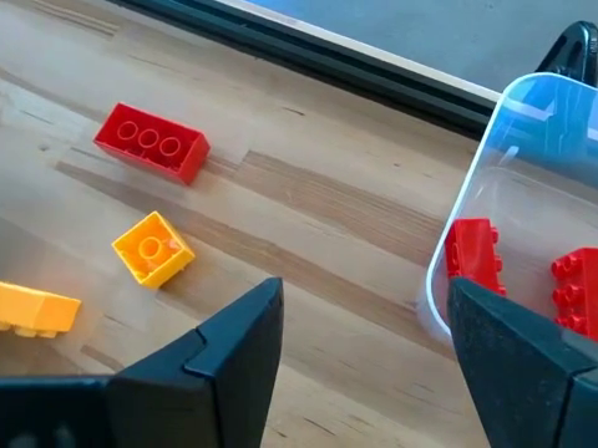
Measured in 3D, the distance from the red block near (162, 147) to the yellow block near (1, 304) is 12 cm.
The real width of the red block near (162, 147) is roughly 3 cm.
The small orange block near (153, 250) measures 3 cm across.
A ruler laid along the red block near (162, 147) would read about 7 cm.
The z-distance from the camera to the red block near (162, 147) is 26 cm.
